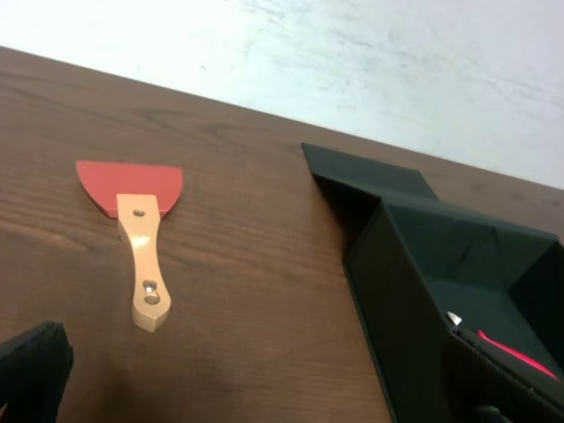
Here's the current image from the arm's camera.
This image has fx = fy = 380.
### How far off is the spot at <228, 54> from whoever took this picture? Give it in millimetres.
Close to 528 mm.

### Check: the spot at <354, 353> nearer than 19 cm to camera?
No.

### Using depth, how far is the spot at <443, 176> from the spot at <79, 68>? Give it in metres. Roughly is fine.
Close to 0.56 m.

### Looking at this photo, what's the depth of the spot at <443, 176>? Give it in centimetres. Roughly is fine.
Looks like 62 cm.

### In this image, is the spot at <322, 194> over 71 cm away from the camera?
No.

